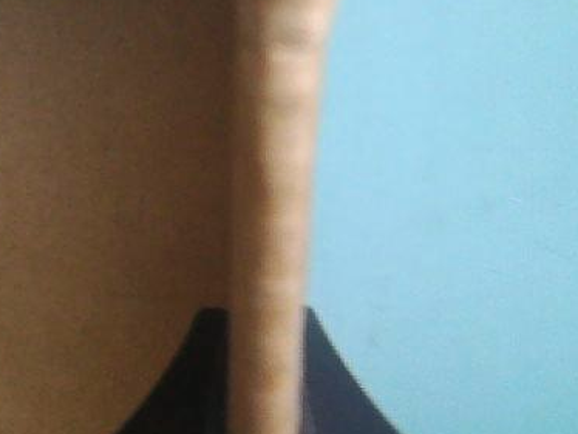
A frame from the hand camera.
### Need depth of point <333, 264> from the camera. [inches] Round it.
12 in.

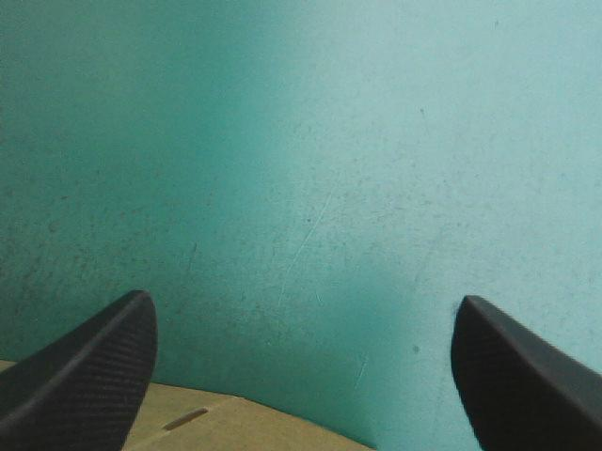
### Need depth of point <457, 253> from the camera. [inches] Round it.
13 in.

